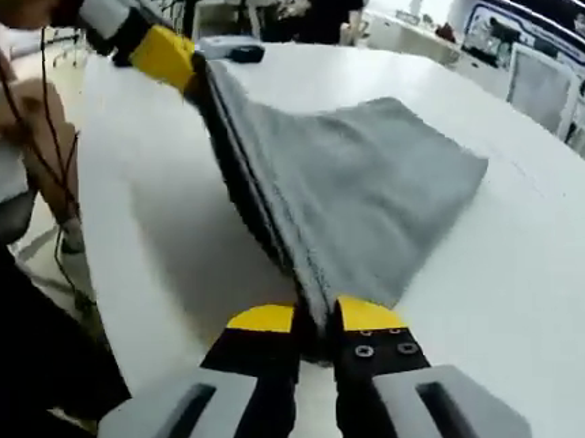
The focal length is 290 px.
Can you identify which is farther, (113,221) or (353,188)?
(353,188)

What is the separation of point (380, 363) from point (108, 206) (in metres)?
0.204

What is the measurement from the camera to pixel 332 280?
0.173 meters

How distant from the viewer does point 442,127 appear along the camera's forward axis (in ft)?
1.338

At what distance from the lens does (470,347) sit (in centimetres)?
15.2

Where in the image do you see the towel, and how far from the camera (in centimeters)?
[361, 188], 23.4 centimeters

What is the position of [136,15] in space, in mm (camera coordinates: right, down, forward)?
(-97, -115, 121)

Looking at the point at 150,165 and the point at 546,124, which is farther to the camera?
the point at 546,124

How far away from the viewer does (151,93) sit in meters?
0.313

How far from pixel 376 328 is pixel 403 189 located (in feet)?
0.584

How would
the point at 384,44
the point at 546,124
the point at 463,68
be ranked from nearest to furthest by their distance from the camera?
the point at 546,124 → the point at 463,68 → the point at 384,44

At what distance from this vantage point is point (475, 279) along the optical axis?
0.193m

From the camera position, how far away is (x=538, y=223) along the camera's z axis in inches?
10.46

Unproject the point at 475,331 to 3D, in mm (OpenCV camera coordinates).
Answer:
(123, 84, 160)

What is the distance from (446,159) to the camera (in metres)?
0.289

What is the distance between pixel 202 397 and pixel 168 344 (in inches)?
3.69

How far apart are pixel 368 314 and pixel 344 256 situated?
0.092 m

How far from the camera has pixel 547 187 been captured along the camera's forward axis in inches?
13.79
